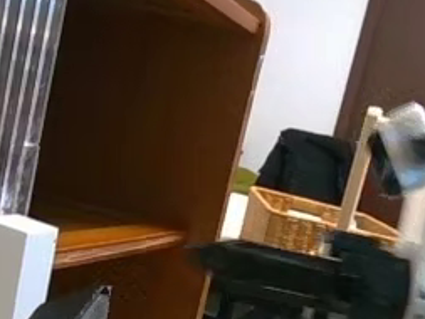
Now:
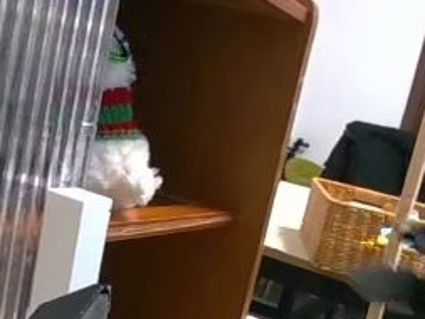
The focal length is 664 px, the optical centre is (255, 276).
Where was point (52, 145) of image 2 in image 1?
out of view
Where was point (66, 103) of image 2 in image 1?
[6, 121]
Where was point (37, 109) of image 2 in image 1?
out of view
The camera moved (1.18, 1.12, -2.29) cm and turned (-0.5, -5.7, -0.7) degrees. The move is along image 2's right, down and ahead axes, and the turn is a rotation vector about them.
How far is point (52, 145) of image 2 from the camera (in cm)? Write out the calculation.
Match in image 1: out of view, so can't triangulate
Depth ≈ 27.3 cm
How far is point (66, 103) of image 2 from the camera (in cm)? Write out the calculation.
Match in image 1: (6, 121)
Lens distortion: small
Without the rotation = (6, 121) rotated by (0.5, 5.7, 0.7) degrees = (80, 117)
Disparity in x = 80 - 66 = 14 px
Pixels from centre = 80 - 255 = -175 px
Depth = (focal length · move right - pixels from centre · move ahead) / disparity = (664 · 1.18 - (-175) · (-2.29)) / 14 = (783.52 - 400.75) / 14 = 382.77 / 14 = 27.3 cm
